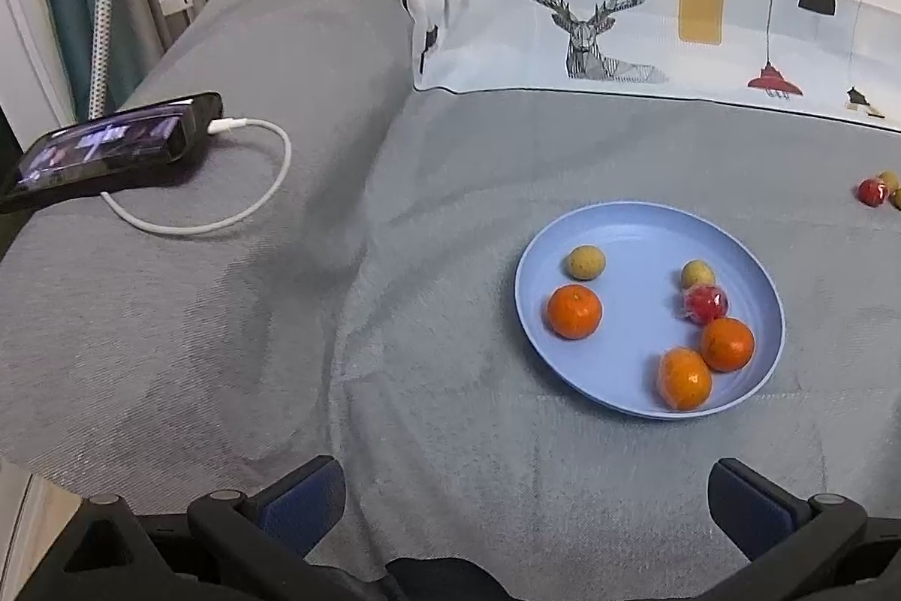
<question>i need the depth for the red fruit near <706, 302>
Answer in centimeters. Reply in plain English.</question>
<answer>The estimated depth of the red fruit near <706, 302> from the camera is 38.6 cm.</answer>
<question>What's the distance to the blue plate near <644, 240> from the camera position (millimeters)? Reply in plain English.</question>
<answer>The z-distance from the camera to the blue plate near <644, 240> is 442 mm.</answer>
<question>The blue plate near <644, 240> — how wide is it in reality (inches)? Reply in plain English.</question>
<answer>The physical width of the blue plate near <644, 240> comes out to 7.8 in.</answer>
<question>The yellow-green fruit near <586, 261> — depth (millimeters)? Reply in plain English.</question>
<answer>The estimated depth of the yellow-green fruit near <586, 261> from the camera is 410 mm.</answer>
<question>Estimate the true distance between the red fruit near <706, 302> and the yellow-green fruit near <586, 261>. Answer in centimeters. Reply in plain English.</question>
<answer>The Euclidean distance from the red fruit near <706, 302> to the yellow-green fruit near <586, 261> measures 9.4 cm.</answer>
